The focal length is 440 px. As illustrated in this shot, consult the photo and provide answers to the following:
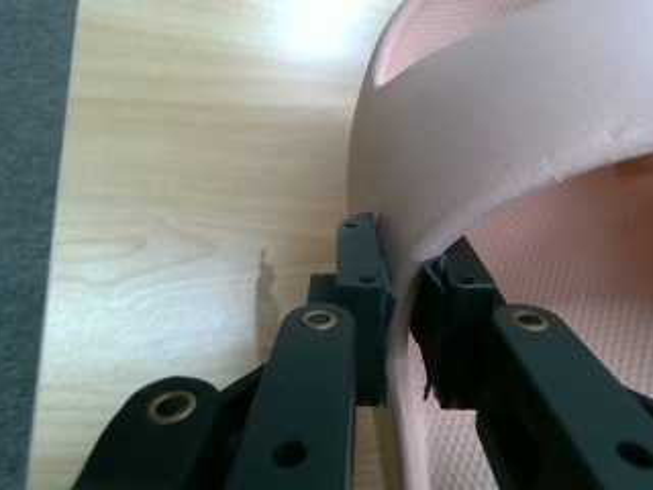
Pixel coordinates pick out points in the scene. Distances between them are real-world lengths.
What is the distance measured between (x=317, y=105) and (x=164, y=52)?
0.072 m

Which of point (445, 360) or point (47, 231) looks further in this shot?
point (47, 231)

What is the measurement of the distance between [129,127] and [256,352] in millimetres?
104

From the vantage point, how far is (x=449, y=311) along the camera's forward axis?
8.0cm

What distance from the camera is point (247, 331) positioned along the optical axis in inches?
6.75

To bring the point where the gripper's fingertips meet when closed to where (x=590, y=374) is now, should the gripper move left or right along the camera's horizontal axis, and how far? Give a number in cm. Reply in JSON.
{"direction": "right", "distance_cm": 2.0}

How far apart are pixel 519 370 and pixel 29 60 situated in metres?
1.064

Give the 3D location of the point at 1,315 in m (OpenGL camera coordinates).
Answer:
(-0.505, -0.110, -0.714)

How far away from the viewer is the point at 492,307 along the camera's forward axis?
7.9cm

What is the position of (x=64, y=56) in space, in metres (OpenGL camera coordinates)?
(-0.512, 0.370, -0.891)

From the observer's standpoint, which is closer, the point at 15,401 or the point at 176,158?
the point at 176,158

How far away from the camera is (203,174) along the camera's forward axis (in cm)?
18.8

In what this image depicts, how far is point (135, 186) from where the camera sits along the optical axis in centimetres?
17.7

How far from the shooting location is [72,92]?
0.596 feet

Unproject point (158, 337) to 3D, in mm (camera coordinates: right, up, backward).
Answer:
(-60, -33, -161)

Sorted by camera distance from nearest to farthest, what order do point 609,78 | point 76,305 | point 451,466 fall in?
point 609,78 < point 451,466 < point 76,305

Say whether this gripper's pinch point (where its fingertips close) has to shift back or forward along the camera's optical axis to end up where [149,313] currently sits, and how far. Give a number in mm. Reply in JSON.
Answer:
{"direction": "forward", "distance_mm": 52}

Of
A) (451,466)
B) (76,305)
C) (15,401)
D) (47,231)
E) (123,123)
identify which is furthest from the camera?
(47,231)

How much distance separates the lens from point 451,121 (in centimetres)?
9.0

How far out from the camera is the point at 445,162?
8.7 cm

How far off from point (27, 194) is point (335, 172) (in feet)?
2.537

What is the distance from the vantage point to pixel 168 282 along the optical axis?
16.8cm

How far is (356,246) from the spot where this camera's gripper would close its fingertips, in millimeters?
21

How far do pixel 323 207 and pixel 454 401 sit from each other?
12.7 cm

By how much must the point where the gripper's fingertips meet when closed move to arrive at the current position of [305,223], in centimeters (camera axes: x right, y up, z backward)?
(-2.5, 1.1, -8.4)

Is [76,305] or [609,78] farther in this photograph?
[76,305]

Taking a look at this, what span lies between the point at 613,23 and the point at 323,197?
13.4 cm
